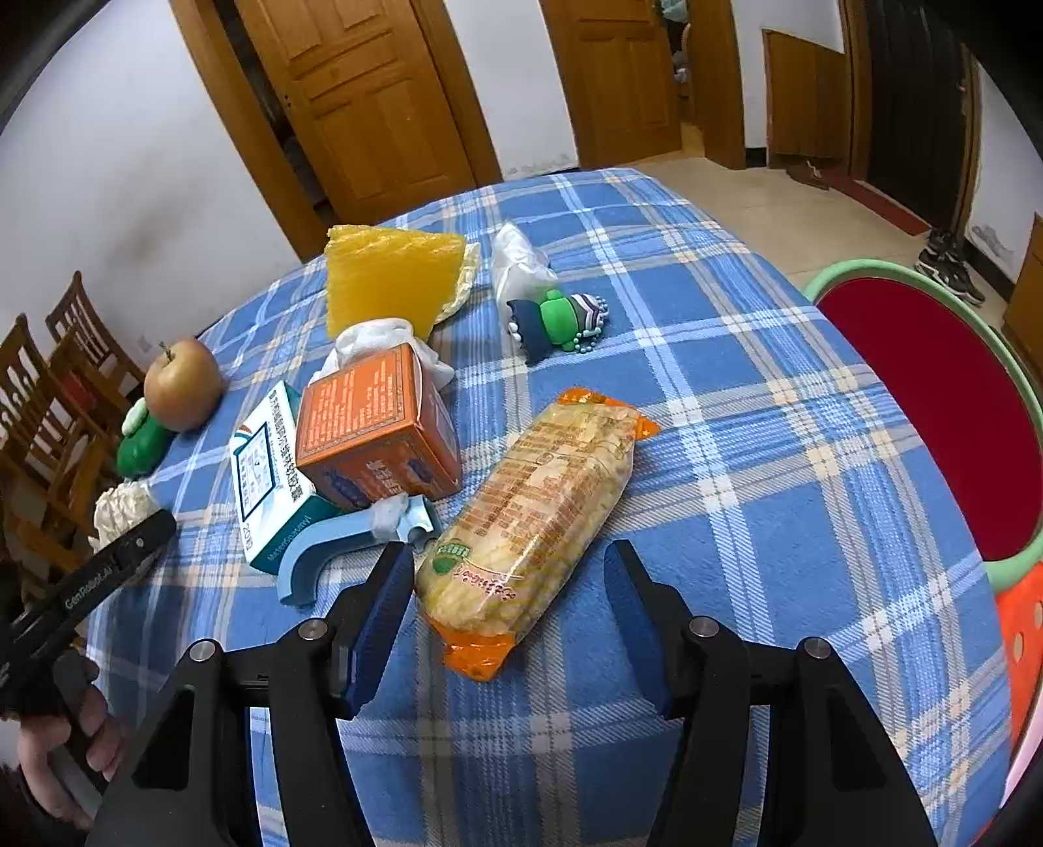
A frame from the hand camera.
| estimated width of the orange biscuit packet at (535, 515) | 4.0 cm |
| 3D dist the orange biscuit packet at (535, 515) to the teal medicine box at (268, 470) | 12.3 cm |
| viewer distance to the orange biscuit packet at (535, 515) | 11.7 cm |
